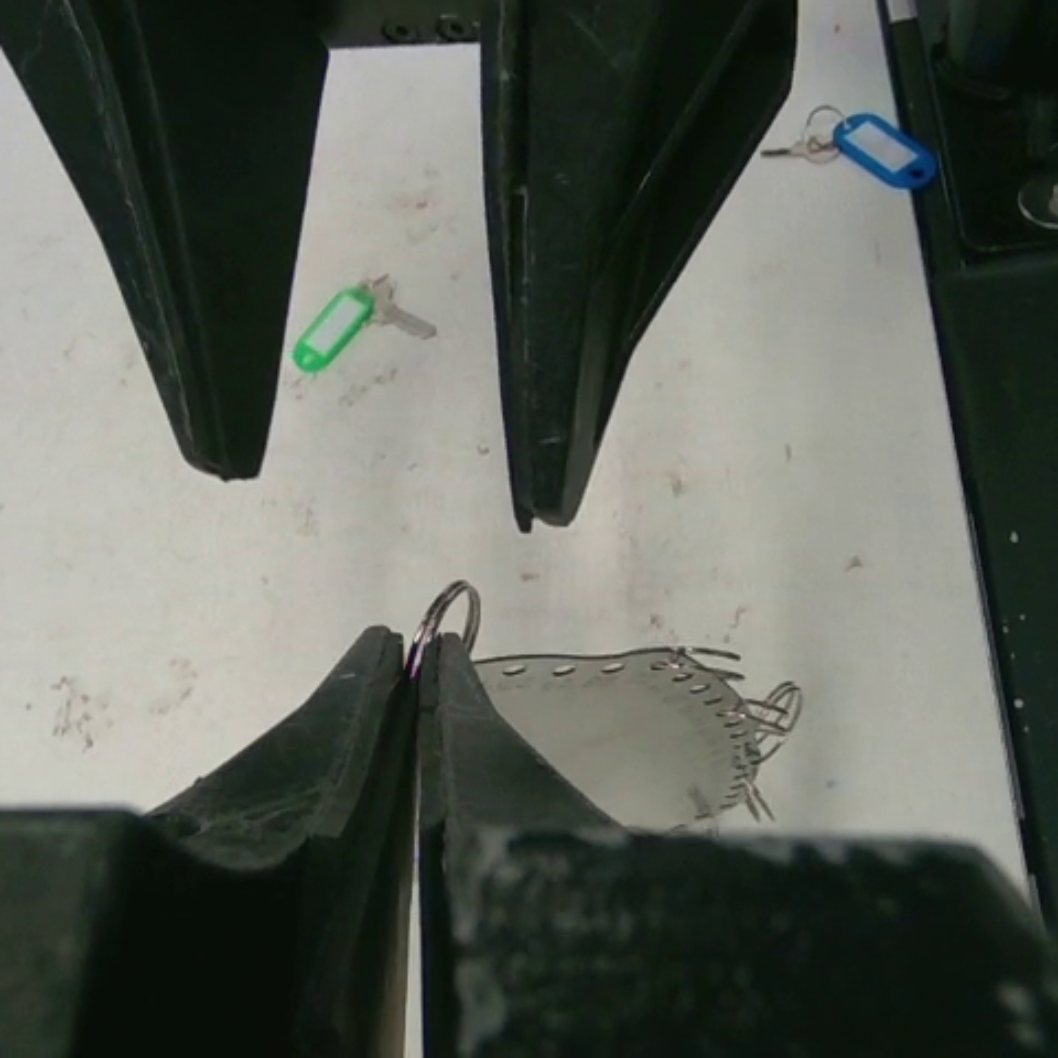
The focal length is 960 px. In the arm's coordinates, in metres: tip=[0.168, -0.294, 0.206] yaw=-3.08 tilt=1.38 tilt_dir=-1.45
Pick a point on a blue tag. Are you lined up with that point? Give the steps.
Blue tag: pixel (865, 137)
Spot straight below the gripper: (609, 855)
Gap right in the image: about 0.130 m
Gap up in the image: about 0.287 m
Image right, in the arm's axes = (cos(yaw), sin(yaw)) = (cos(-3.08), sin(-3.08)) = (-0.998, -0.062)
Image up, in the arm's axes = (-sin(yaw), cos(yaw)) = (0.062, -0.998)
Move = gap right * image right + gap up * image up = 0.130 * (-0.998, -0.062) + 0.287 * (0.062, -0.998) = (-0.112, -0.294) m
Goal = tip + move = (0.168, -0.294) + (-0.112, -0.294) = (0.056, -0.588) m
Distance to move = sqrt((-0.112)^2 + (-0.294)^2) = 0.315 m
Lined up (within 0.02 m)? 0.315 >= 0.02, so no
